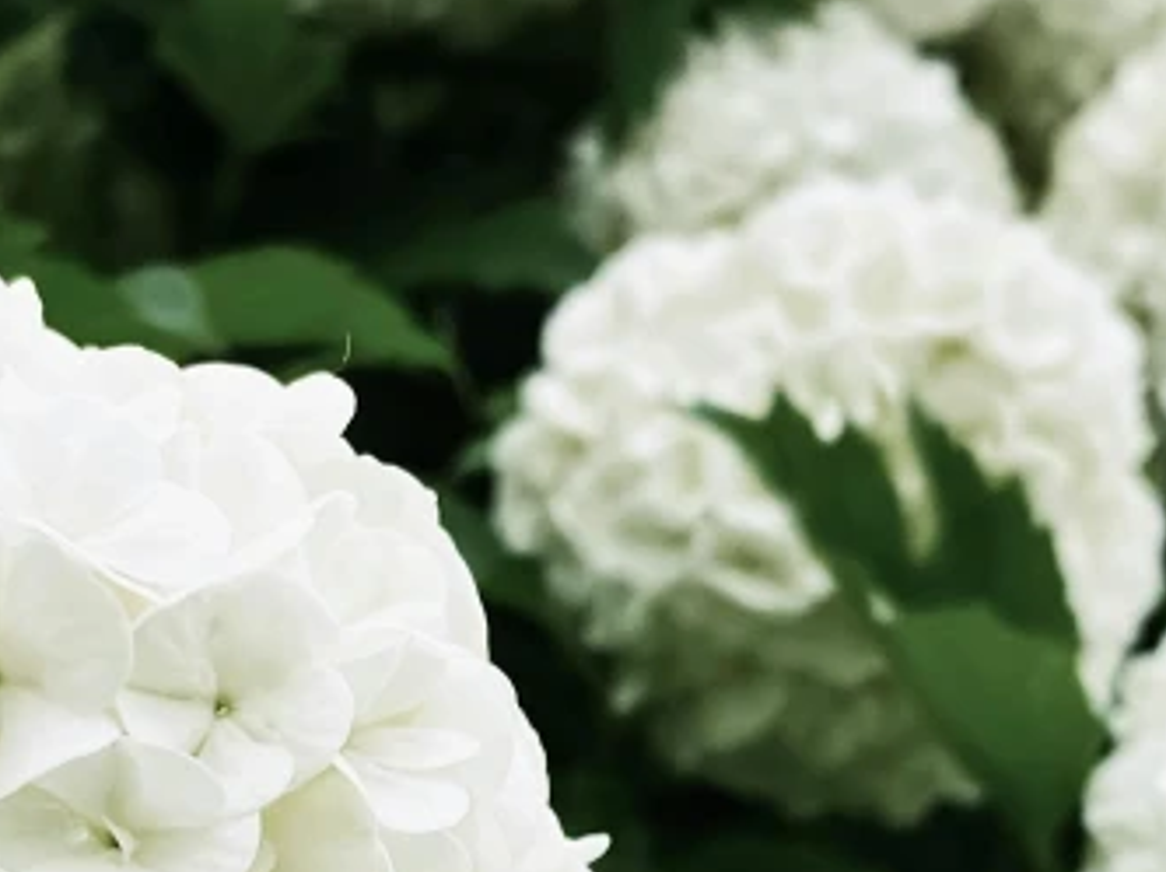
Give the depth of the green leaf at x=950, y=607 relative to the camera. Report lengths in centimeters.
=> 65.0 cm
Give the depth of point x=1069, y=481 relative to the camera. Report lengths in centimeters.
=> 69.5 cm
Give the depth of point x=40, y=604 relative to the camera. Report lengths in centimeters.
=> 41.2 cm
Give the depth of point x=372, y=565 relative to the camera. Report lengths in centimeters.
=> 43.6 cm
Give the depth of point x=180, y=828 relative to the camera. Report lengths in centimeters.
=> 41.9 cm
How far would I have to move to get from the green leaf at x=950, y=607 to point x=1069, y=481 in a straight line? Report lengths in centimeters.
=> 5.5 cm
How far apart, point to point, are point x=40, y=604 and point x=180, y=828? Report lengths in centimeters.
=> 2.4 cm
